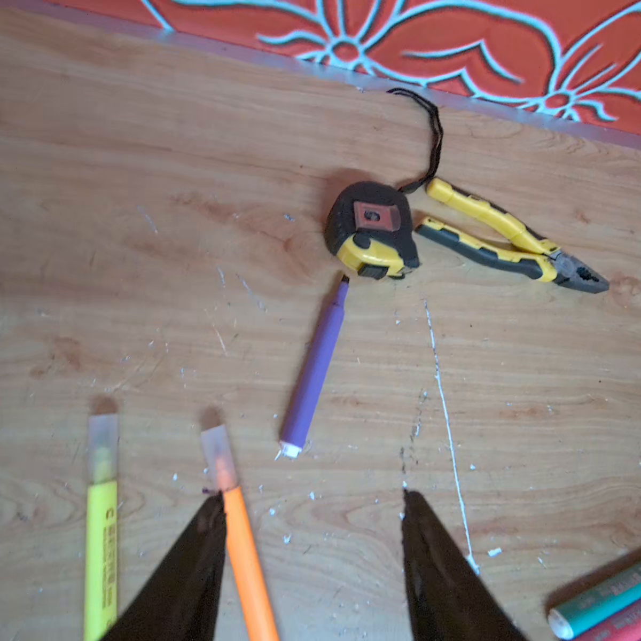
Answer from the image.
If a robot that mixes up left and right were told to grab the one on the left in this view, which of the pink pen at x=635, y=622 or the purple pen at x=325, y=337 would it grab? Format: JSON
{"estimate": "the pink pen"}
If you stood opposite the camera facing the lens, which side is the pink pen at x=635, y=622 on, left or right? Format: JSON
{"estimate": "left"}
With pixel columns counted from the left edge, is the yellow pen at x=101, y=495's column minus the centre column negative or positive? Format: JSON
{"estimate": "negative"}
If the purple pen at x=325, y=337 is tapped gently on its right side as the camera sees it, so it shifts a bit, are the yellow pen at x=101, y=495 and the purple pen at x=325, y=337 further apart or closer together afterwards? Format: JSON
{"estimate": "closer together"}
If the photo were a map with north at the top, would the orange pen at x=258, y=612 be north of the purple pen at x=325, y=337? Format: JSON
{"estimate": "no"}
